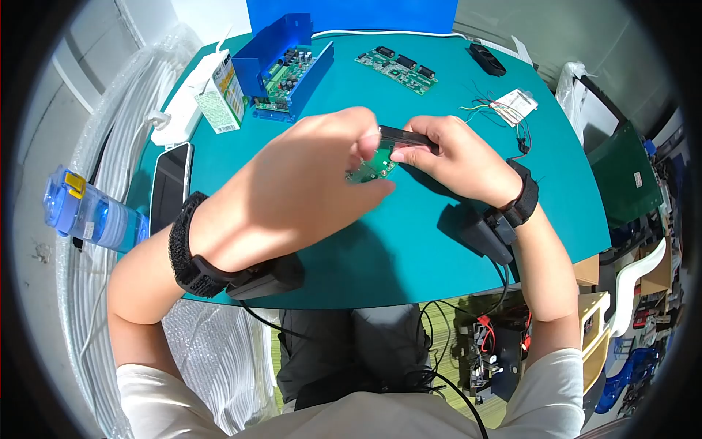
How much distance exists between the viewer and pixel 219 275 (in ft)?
0.347

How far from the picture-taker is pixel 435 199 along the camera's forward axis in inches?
10.21

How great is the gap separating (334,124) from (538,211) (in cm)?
22.4

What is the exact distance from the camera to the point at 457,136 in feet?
0.600

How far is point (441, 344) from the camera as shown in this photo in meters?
0.888

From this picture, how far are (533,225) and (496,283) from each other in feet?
0.300

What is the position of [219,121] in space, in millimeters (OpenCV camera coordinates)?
(-190, -135, 251)

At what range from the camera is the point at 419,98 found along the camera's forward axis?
31.0 centimetres

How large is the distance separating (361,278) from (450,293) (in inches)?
4.08

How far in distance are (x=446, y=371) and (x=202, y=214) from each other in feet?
3.975

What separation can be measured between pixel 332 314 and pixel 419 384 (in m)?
0.275

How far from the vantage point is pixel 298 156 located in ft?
0.365

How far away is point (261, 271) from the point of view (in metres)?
0.137

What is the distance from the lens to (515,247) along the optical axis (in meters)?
0.215

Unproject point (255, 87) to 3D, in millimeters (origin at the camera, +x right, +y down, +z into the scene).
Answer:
(-128, -164, 230)

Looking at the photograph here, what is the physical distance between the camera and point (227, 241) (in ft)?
0.324

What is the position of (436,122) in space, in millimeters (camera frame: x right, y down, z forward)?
(76, -91, 193)

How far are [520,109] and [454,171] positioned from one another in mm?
327
